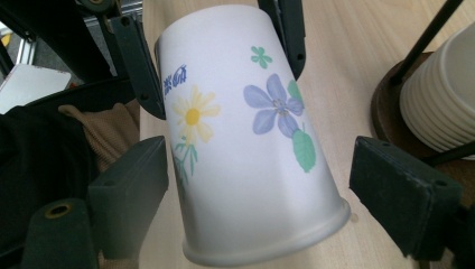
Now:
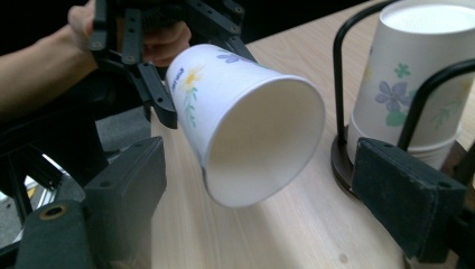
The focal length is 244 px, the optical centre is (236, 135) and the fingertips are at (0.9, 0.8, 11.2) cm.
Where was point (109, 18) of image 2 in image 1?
out of view
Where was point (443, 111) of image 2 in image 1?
out of view
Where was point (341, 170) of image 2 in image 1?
[383, 119]
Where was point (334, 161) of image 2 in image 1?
[376, 104]
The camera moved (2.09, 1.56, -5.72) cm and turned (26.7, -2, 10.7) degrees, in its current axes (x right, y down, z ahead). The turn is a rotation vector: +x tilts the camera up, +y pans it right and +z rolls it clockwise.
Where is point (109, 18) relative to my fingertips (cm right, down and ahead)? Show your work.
Match in image 1: out of view, so can't triangulate
Depth by eye ≈ 15.9 cm
Right of the camera = (x - centre x) * depth / focal length = (109 - 236) * 15.9 / 244 = -8.3 cm
Down from the camera = (y - centre y) * depth / focal length = (18 - 135) * 15.9 / 244 = -7.6 cm
Offset = (right, down, depth) - fingertips = (-8.3, -7.6, 15.9) - (0.9, 0.8, 11.2) = (-9.2, -8.4, 4.7) cm
Would the fingertips close on that exact spot? no
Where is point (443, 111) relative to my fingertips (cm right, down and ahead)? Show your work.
Match in image 1: out of view, so can't triangulate
Depth by eye ≈ 14.7 cm
Right of the camera = (x - centre x) * depth / focal length = (443 - 236) * 14.7 / 244 = 12.5 cm
Down from the camera = (y - centre y) * depth / focal length = (111 - 135) * 14.7 / 244 = -1.4 cm
Offset = (right, down, depth) - fingertips = (12.5, -1.4, 14.7) - (0.9, 0.8, 11.2) = (11.6, -2.2, 3.5) cm
Would the fingertips close on that exact spot? no
